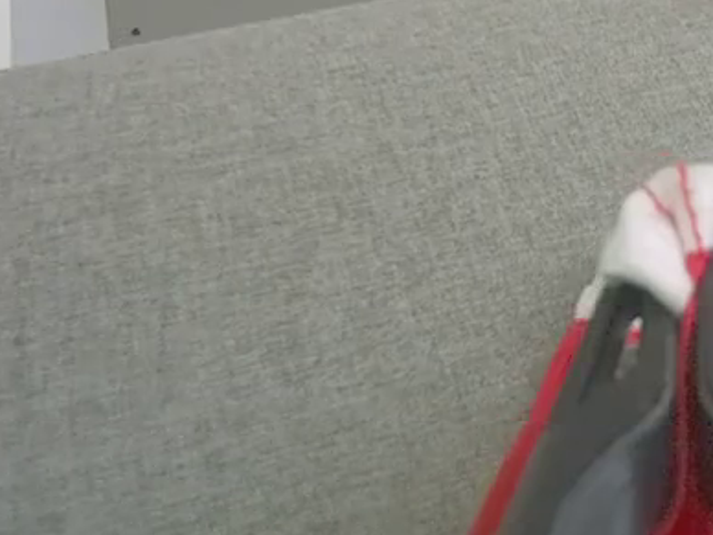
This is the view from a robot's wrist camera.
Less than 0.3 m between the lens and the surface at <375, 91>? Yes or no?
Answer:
yes
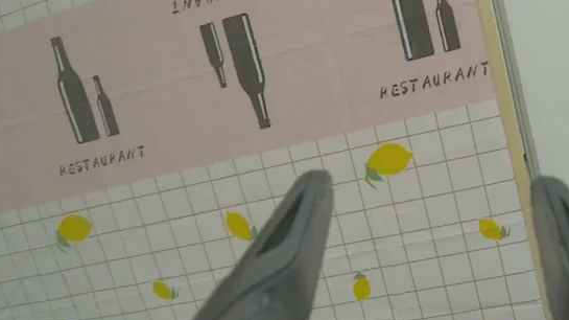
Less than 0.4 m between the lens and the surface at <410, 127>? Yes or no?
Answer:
no
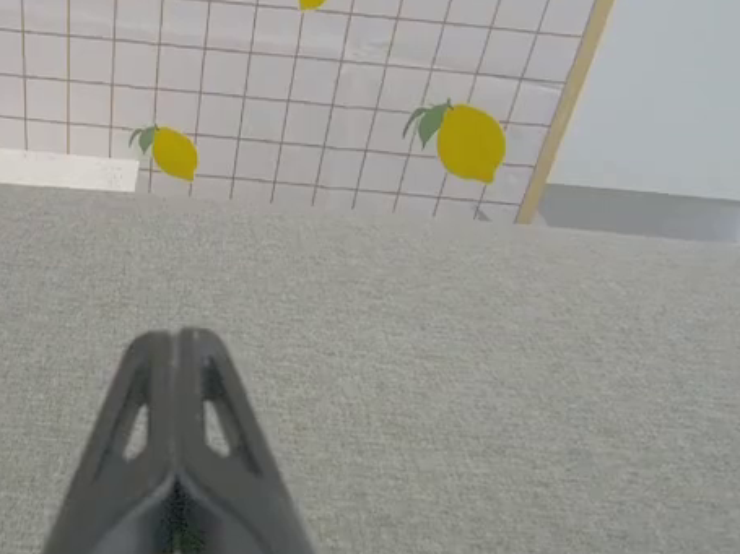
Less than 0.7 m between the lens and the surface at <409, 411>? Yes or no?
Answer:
yes
